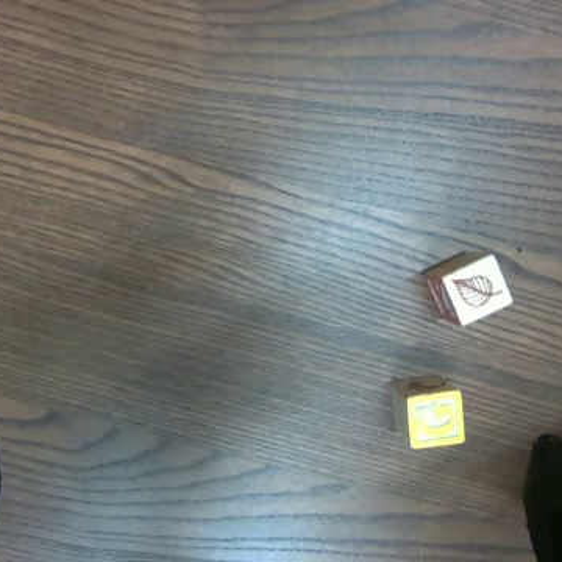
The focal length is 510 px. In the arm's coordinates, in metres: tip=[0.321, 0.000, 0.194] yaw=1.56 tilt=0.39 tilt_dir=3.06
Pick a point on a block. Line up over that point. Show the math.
Block: pixel (465, 283)
Going straight down, the gripper lands at: (243, 317)
Error right in the picture: about 0.117 m
Error up in the picture: about 0.023 m
Picture right, in the arm's axes = (cos(yaw), sin(yaw)) = (cos(1.56), sin(1.56)) = (0.011, 1.000)
Picture up, in the arm's axes = (-sin(yaw), cos(yaw)) = (-1.000, 0.011)
Move = error right * picture right + error up * picture up = 0.117 * (0.011, 1.000) + 0.023 * (-1.000, 0.011) = (-0.022, 0.117) m
Target = tip + move = (0.321, 0.000) + (-0.022, 0.117) = (0.299, 0.117) m
Length of the move = sqrt((-0.022)^2 + 0.117^2) = 0.119 m
Lined up before the move (within 0.02 m)? 0.119 >= 0.02, so no
